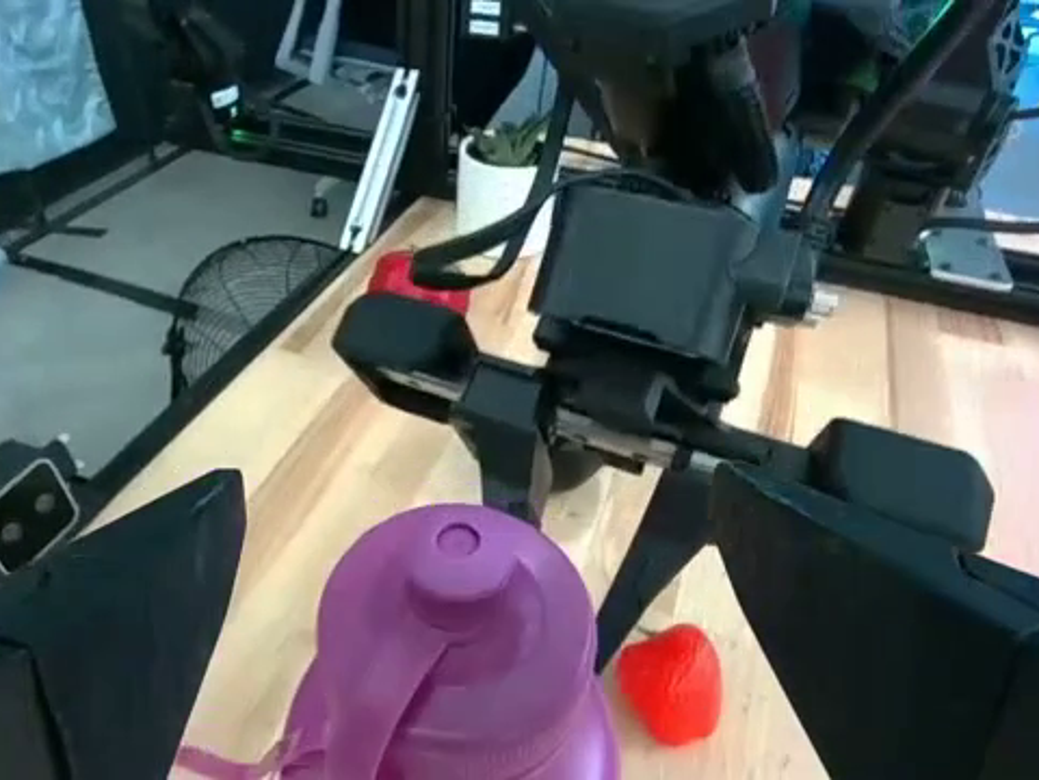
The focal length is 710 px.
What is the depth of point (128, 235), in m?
2.218
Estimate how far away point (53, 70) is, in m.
2.126
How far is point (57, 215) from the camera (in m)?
2.308
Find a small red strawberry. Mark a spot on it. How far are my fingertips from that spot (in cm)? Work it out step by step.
Where the fingertips would meet: at (494, 503), depth ≈ 10.9 cm
Small red strawberry: at (669, 664), depth ≈ 26.3 cm
Ahead = object depth - fingertip depth = 26.3 - 10.9 = 15.4 cm
Right of the fingertips ≈ 8.1 cm
Down from the fingertips ≈ 8.7 cm
Total distance = √(ahead² + right² + down²) = √(15.4² + 8.1² + 8.7²) = 19.5 cm
